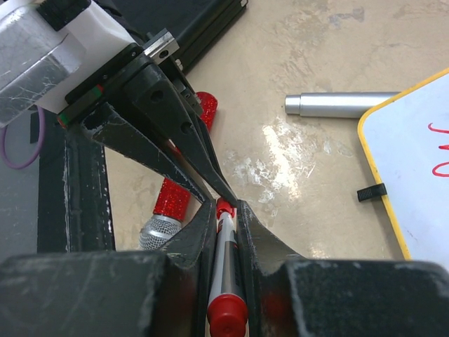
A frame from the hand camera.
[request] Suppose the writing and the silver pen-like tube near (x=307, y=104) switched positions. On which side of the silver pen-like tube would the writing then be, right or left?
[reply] left
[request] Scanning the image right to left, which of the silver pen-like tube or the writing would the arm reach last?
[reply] the silver pen-like tube
